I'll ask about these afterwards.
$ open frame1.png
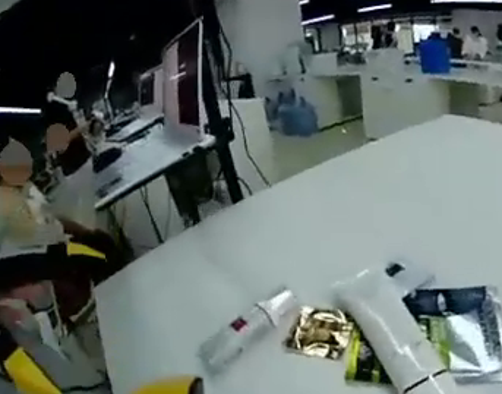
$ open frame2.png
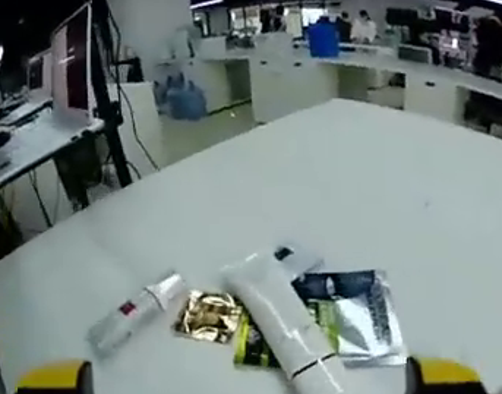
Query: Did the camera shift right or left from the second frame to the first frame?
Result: left
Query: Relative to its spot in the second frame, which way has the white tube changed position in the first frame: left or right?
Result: right
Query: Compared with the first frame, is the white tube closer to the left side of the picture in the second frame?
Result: yes
